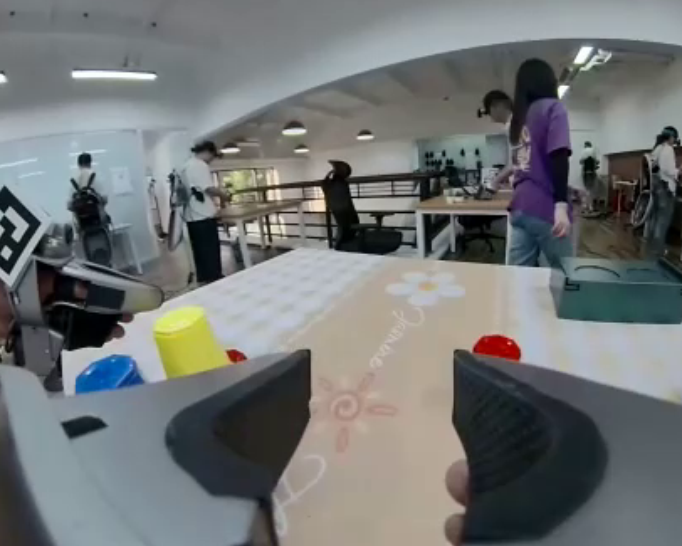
camera proximity the spot at pixel [272, 94] vs the spot at pixel [155, 257] ... spot at pixel [272, 94]
the spot at pixel [382, 69] depth value (inches) ... 79.2
the spot at pixel [267, 373] z distance from camera (inches) ... 3.3
the spot at pixel [272, 94] ↔ the spot at pixel [155, 257] distance (inches) ... 129.4
the spot at pixel [326, 350] to the spot at pixel [298, 288] dist (inches) ... 10.3
the spot at pixel [314, 457] observed depth (inches) ... 9.2
